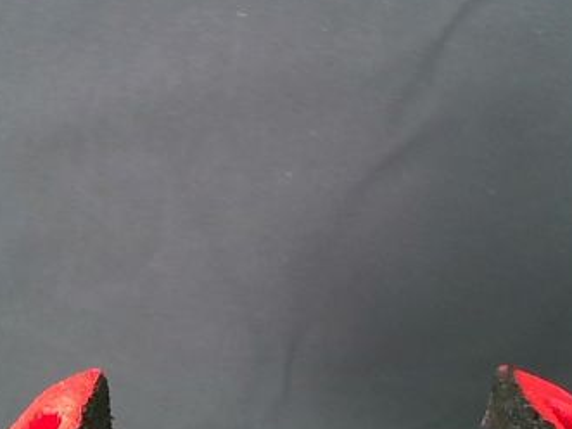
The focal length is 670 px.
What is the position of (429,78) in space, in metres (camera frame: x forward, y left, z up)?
(0.202, -0.042, 0.040)

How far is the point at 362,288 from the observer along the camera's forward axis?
219 millimetres

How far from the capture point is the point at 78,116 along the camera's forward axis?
0.708 feet

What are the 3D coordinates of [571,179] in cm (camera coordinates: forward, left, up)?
(20.4, -8.4, 1.0)

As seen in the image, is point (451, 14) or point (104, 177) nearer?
point (451, 14)

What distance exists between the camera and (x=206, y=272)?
0.22 meters

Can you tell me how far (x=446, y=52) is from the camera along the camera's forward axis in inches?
7.85

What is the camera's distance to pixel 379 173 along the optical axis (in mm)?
210

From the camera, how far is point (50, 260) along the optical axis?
0.750 ft

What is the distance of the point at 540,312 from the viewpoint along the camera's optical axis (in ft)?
0.70

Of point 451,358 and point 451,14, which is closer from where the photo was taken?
point 451,14

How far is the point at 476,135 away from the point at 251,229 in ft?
0.25

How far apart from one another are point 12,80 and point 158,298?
0.09 m

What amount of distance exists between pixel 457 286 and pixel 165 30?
122mm

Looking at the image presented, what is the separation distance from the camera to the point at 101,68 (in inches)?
8.31

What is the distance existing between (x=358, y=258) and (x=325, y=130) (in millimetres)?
42

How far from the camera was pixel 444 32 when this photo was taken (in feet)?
0.65

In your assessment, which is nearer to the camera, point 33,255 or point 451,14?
point 451,14

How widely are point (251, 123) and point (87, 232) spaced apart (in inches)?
2.69

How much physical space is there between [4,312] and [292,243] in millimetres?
109

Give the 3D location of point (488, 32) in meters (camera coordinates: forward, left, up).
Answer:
(0.197, -0.058, 0.052)
